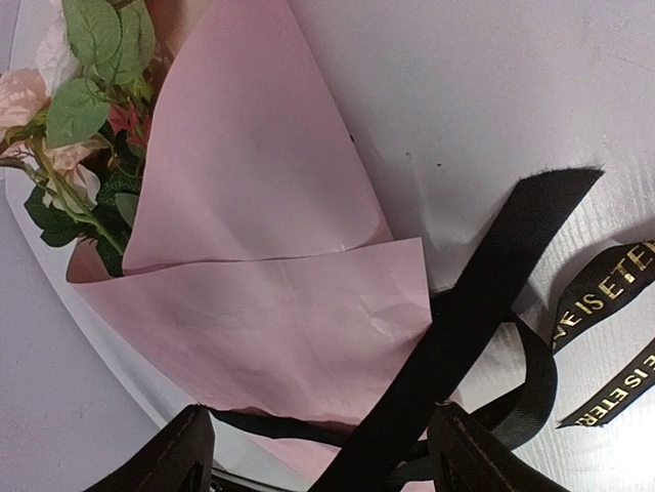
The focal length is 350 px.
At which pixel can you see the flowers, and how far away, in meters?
(81, 113), 0.145 meters

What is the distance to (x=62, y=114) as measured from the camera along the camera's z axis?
141 mm

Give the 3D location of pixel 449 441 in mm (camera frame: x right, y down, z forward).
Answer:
(36, 54, 84)

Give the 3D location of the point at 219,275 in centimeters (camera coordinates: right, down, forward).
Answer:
(-4.5, 1.3, 15.4)

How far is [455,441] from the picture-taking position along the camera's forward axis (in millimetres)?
80

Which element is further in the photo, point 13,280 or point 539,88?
point 13,280

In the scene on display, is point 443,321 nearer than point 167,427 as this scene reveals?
No

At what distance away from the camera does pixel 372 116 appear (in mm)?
135

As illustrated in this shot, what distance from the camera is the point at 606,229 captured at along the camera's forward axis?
10.6 cm

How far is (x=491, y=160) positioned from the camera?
12.0 centimetres

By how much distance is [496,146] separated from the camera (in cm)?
11.6

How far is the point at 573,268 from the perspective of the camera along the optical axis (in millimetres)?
120

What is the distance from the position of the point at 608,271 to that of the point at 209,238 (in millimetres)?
162

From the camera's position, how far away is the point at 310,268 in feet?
0.424

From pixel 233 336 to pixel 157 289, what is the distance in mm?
51

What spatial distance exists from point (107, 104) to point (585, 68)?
8.19 inches

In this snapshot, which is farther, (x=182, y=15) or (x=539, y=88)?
(x=182, y=15)

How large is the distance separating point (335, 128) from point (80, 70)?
134 mm

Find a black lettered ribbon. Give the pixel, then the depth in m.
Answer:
(461, 338), 0.130 m
